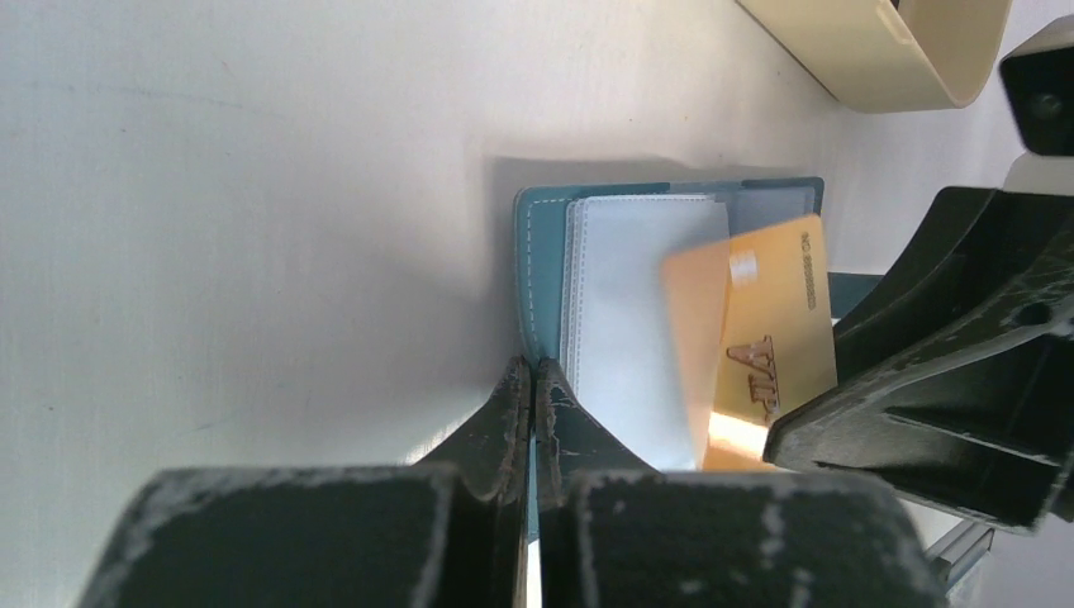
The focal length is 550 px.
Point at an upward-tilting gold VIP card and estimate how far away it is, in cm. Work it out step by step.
Location: (773, 360)
Edges: (679, 362), (831, 332)
Size in the image = √((831 - 679)² + (362 - 332)²) = 155 px
Real size ≈ 5.0 cm
Distance = focal length × real size / size in the image = 550 × 5.0 / 155 = 17.7 cm
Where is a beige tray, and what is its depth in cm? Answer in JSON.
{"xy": [904, 57], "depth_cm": 17.7}
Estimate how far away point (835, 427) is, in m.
0.159
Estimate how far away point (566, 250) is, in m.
0.146
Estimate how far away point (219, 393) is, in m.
0.108
